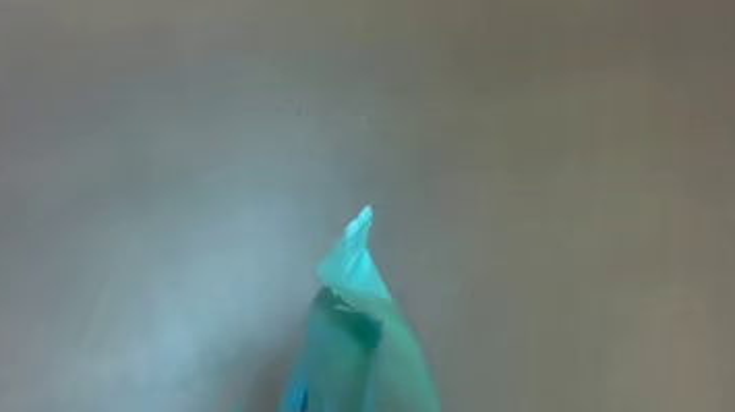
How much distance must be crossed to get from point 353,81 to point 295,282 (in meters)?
0.131

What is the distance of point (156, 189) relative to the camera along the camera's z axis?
0.387 metres

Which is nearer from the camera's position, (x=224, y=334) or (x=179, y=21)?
(x=224, y=334)

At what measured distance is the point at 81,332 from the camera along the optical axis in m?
0.360

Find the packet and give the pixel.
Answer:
(365, 392)

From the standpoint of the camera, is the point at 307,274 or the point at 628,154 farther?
the point at 628,154

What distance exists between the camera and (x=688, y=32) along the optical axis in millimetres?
475

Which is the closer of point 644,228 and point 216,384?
point 216,384

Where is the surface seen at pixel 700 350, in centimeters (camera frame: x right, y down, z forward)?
(20.9, 9.1, 41.4)

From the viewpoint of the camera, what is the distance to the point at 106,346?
1.179 ft

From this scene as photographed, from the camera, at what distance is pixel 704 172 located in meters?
0.448

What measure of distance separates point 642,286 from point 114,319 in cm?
31.7

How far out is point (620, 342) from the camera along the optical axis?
407 millimetres

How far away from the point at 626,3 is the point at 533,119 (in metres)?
0.116

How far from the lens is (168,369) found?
0.361 meters

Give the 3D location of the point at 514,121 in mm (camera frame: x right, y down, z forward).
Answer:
(94, -54, 435)

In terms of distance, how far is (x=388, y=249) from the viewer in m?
0.399

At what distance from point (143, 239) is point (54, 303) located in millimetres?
58
